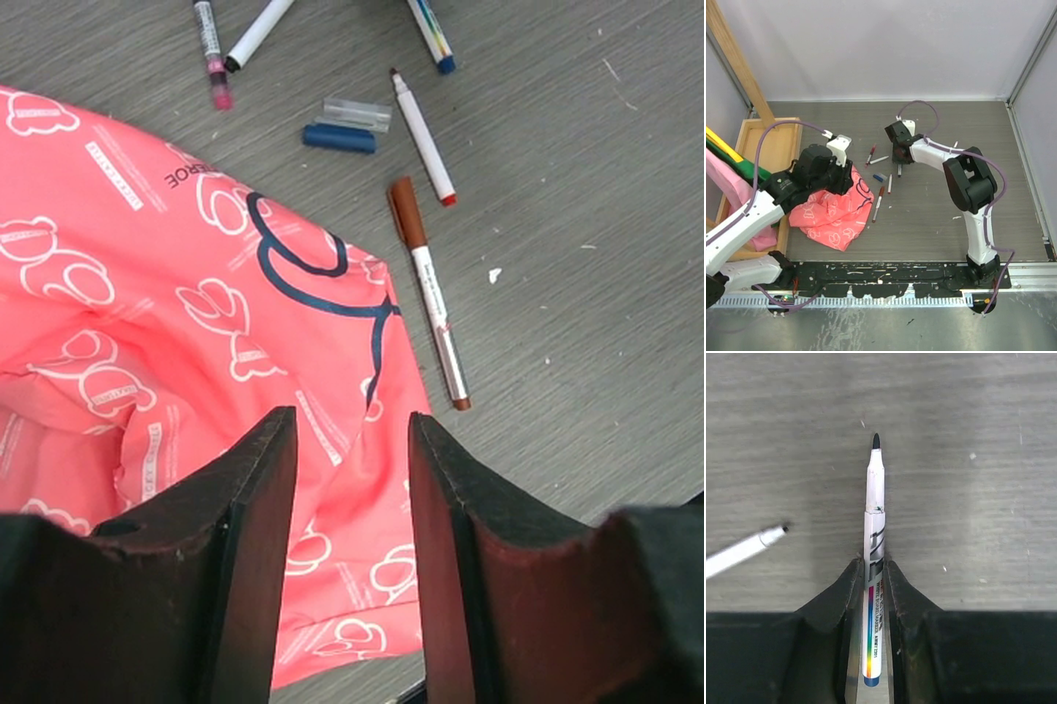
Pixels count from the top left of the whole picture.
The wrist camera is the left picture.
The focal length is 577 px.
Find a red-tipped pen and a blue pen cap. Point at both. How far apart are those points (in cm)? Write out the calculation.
Red-tipped pen: at (423, 135), depth ≈ 33.8 cm
Blue pen cap: at (337, 138), depth ≈ 33.0 cm
Gap across the image ≈ 5.0 cm
Depth gap = 33.8 - 33.0 = 0.8 cm
Distance = sqrt(gap across the image^2 + depth gap^2) = sqrt(5.0^2 + 0.8^2) = 5.1 cm
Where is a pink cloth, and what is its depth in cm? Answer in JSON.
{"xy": [108, 294], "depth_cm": 26.5}
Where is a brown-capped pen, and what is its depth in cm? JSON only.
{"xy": [430, 292], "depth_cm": 33.7}
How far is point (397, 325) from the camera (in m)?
0.333
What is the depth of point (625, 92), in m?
0.363
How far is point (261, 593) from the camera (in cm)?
9.7
